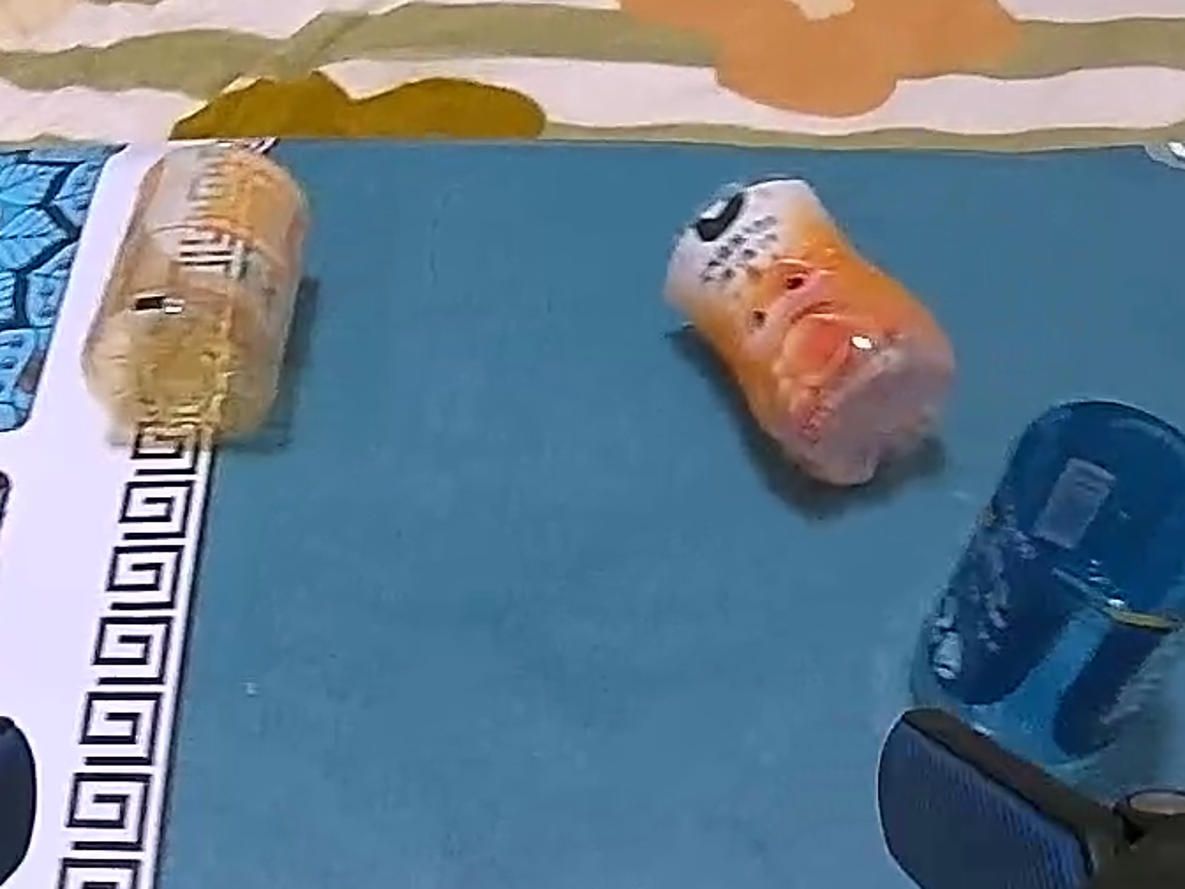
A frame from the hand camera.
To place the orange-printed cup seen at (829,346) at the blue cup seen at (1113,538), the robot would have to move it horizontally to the right in the image.
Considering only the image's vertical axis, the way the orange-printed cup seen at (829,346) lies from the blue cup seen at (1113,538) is up.
